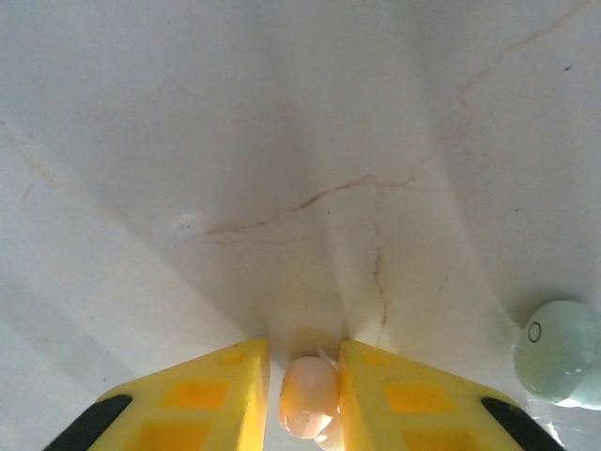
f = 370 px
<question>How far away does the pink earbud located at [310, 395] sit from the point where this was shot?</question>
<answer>Around 8.5 cm.</answer>
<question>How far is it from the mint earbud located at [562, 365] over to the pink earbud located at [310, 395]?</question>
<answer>Around 5.1 cm.</answer>
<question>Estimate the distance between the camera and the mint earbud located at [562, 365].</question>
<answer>Around 6.7 cm.</answer>
